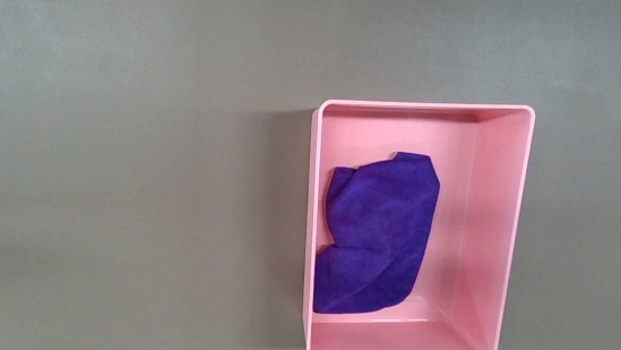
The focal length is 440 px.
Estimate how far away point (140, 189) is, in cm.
57.3
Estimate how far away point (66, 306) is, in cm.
60.6
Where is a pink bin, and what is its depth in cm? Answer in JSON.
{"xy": [446, 325], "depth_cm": 62.9}
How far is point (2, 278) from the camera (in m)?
0.592
